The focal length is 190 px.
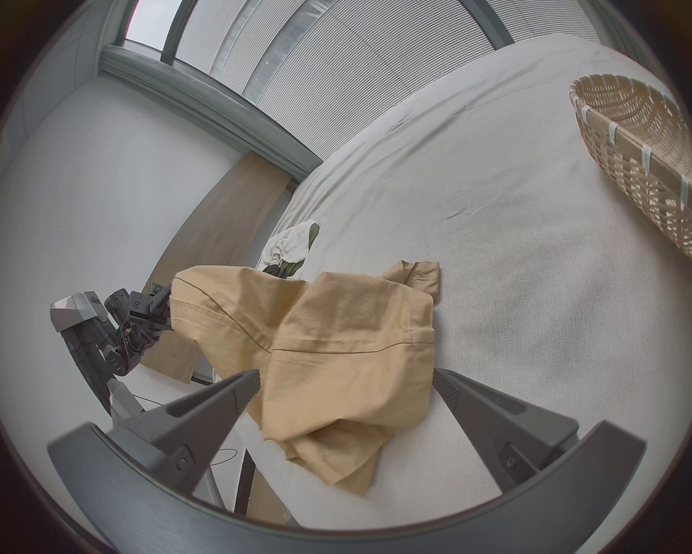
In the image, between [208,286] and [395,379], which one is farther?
[208,286]

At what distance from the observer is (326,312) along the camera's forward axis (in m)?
0.179

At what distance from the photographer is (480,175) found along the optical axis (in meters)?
0.200

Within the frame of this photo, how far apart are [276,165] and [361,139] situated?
795 millimetres

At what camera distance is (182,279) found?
0.186 meters

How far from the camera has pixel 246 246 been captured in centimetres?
101.0

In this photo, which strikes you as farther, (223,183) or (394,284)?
(223,183)

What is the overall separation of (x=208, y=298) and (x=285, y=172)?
4.706ft

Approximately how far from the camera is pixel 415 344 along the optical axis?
0.138 metres

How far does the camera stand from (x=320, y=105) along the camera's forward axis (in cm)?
89.9

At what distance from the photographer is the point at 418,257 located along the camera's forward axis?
22.8cm

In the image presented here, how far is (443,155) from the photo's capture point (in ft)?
0.906

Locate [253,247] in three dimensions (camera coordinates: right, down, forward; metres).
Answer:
(-0.576, -0.188, 1.084)

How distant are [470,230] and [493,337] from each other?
0.398ft

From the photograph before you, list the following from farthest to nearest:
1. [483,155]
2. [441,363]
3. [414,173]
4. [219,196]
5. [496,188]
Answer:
[219,196], [414,173], [483,155], [496,188], [441,363]

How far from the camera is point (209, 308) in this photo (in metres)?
0.156

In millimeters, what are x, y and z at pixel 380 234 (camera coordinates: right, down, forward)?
(59, -73, 310)

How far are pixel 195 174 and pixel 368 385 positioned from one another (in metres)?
1.479

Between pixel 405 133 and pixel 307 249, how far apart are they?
1.432 feet

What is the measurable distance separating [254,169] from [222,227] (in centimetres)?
52.3

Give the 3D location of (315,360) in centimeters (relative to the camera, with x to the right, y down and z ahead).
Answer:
(-2.8, 7.6, 16.0)

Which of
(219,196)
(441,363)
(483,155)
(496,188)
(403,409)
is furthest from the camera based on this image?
(219,196)

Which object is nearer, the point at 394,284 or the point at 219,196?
the point at 394,284
